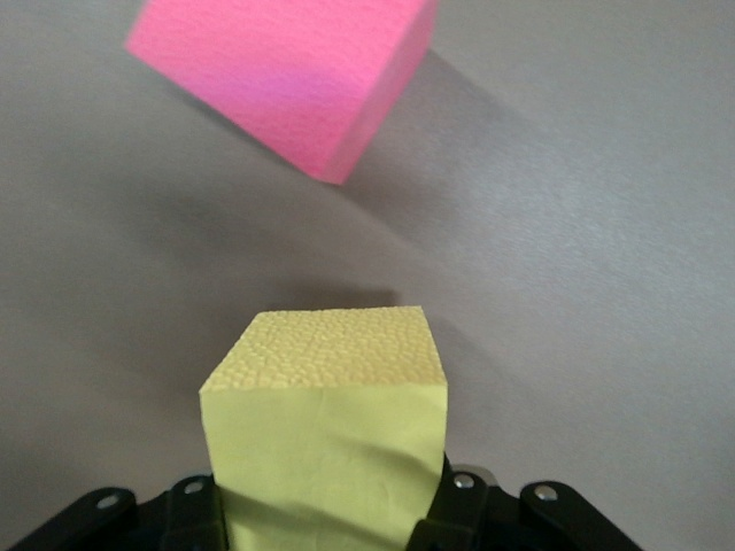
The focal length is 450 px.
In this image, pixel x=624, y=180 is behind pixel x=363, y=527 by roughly 2.1 inches.
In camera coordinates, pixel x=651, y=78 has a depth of 6.2 inches.
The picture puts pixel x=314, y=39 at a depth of 4.2 inches.
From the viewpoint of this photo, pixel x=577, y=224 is 6.6 inches away.
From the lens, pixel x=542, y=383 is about 7.1 inches away.
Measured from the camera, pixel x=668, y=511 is 7.4 inches away.
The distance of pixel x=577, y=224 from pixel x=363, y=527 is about 5.1 inches.
